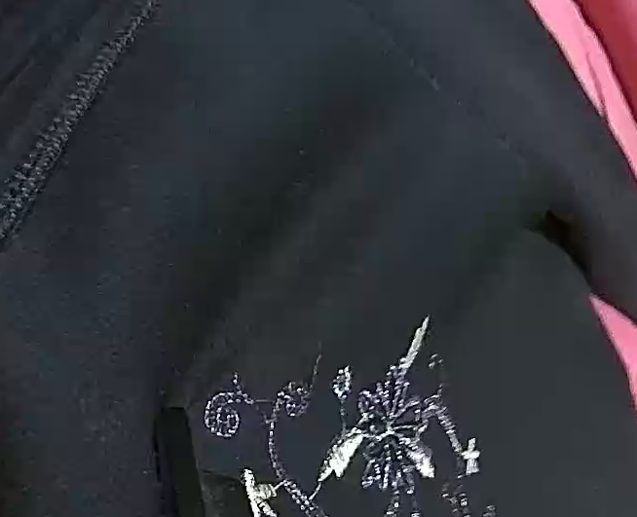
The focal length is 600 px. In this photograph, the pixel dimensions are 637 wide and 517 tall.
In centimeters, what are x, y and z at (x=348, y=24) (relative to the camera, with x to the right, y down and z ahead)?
(1.5, -8.5, 21.2)

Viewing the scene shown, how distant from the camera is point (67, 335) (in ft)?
0.344

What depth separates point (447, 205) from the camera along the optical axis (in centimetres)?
23.7

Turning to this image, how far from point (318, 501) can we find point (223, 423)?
4.0cm

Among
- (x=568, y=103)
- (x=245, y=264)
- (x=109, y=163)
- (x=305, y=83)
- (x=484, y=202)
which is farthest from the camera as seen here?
(x=568, y=103)

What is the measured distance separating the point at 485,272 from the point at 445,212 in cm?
4.7

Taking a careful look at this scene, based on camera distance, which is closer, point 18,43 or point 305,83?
point 18,43

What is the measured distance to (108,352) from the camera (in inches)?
4.43

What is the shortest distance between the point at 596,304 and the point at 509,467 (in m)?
0.217

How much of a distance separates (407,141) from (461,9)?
0.118 m

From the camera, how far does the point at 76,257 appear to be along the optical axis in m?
0.112

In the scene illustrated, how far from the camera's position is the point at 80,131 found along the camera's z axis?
121mm

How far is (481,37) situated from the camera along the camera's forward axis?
11.81 inches

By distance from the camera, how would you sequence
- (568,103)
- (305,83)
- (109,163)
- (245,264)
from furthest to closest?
(568,103), (305,83), (245,264), (109,163)

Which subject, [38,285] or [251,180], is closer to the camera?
[38,285]

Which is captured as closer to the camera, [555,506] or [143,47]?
[143,47]

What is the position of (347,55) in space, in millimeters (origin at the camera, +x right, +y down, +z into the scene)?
(13, -71, 206)

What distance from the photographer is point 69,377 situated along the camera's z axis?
3.97 inches

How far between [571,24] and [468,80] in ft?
1.510

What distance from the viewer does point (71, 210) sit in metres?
0.114

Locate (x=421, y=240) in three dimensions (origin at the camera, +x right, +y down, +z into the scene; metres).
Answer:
(0.038, -0.006, 0.217)

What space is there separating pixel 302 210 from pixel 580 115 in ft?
1.017

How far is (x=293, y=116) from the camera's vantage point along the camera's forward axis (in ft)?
0.582
